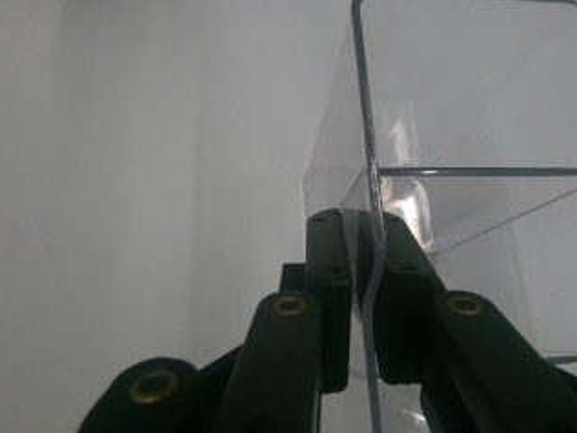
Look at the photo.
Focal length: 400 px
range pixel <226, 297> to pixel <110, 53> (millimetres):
131
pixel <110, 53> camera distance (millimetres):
195
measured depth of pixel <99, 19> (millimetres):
200
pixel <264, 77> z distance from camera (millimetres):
200
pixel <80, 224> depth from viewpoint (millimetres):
171
